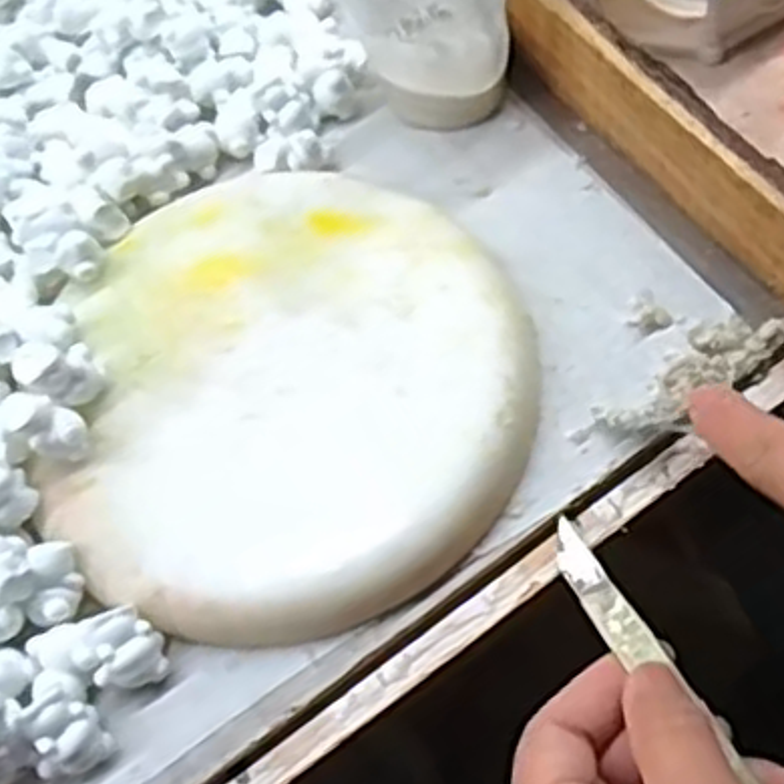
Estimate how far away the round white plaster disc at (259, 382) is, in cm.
37.4
